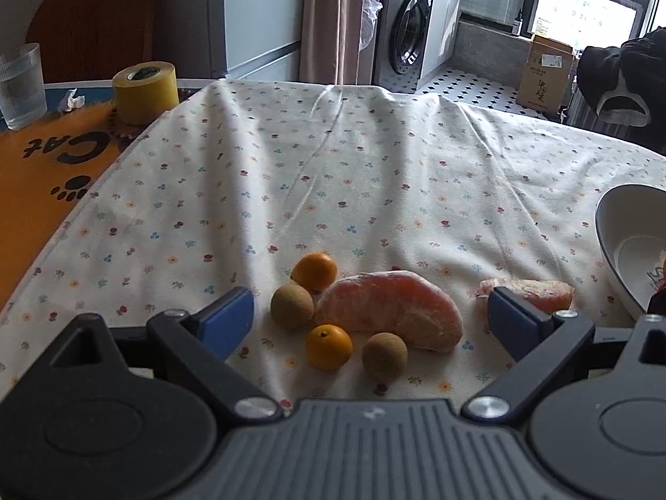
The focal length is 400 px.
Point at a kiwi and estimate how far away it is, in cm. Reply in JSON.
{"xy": [291, 307], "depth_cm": 22.0}
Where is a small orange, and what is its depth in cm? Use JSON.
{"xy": [327, 343], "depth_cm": 20.4}
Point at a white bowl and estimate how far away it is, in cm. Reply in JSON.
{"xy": [642, 222], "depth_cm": 32.6}
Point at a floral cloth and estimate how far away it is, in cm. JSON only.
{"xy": [253, 176], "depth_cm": 32.7}
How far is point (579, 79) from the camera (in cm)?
110.7
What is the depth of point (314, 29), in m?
1.137
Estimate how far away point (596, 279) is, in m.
0.287
